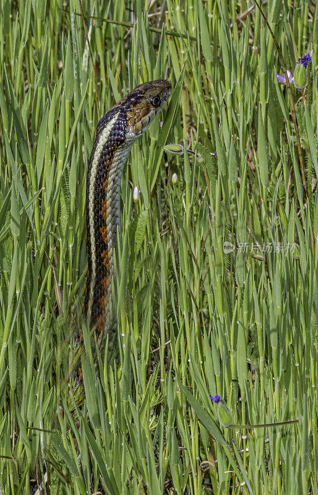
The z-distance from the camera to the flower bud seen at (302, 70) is 38.8 centimetres.
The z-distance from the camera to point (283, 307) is 35.1 centimetres.
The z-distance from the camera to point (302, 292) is 36.2 centimetres.
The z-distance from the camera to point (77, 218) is 40.9 centimetres.
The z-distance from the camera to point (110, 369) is 34.5 centimetres.
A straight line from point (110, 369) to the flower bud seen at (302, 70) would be 17.6 centimetres long.
